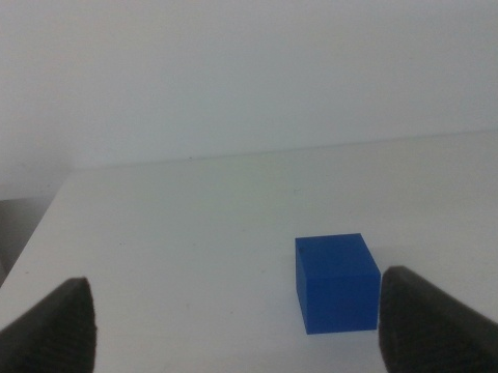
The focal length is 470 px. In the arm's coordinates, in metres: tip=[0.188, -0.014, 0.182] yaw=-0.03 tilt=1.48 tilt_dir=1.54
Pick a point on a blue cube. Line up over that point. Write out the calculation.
Blue cube: at (339, 282)
Where the gripper would land: below the image
Offset right in the image: about 0.066 m
Offset up in the image: about 0.169 m
Image right, in the arm's axes = (cos(yaw), sin(yaw)) = (cos(-0.03), sin(-0.03)) = (1.000, -0.030)
Image up, in the arm's axes = (-sin(yaw), cos(yaw)) = (0.030, 1.000)
Move = offset right * image right + offset up * image up = 0.066 * (1.000, -0.030) + 0.169 * (0.030, 1.000) = (0.071, 0.167) m
Goal = tip + move = (0.188, -0.014) + (0.071, 0.167) = (0.259, 0.153) m
Distance to move = sqrt(0.071^2 + 0.167^2) = 0.181 m
Lined up to begin with (within 0.02 m)? 0.181 >= 0.02, so no
